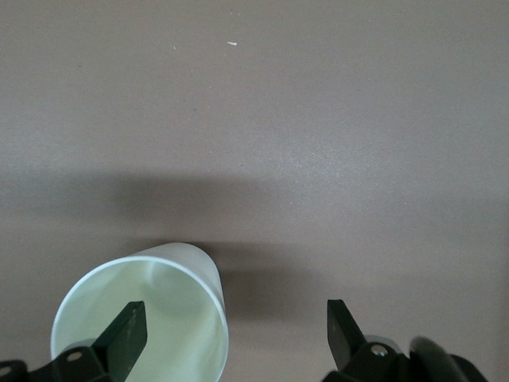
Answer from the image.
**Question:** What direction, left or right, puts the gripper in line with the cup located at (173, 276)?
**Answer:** left

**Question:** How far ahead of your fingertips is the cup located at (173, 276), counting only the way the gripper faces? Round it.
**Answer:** 0.05m

